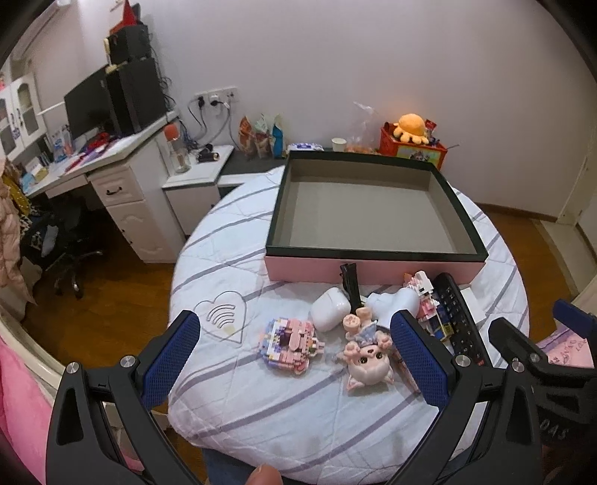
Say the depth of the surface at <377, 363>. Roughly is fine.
18 cm
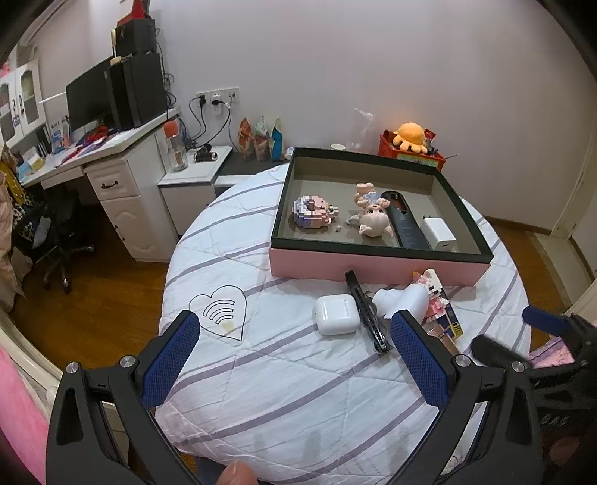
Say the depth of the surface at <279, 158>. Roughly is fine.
112 cm
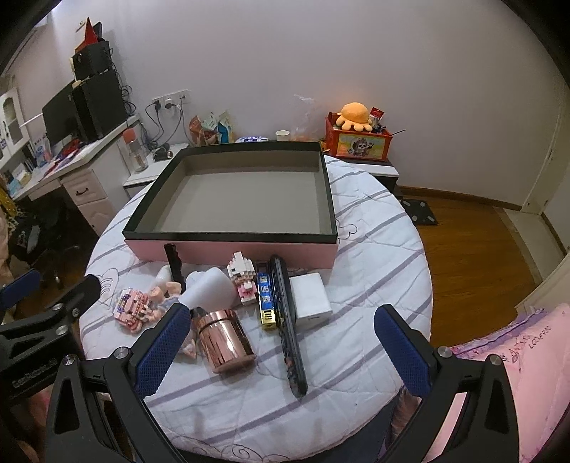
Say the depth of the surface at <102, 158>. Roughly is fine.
76 cm
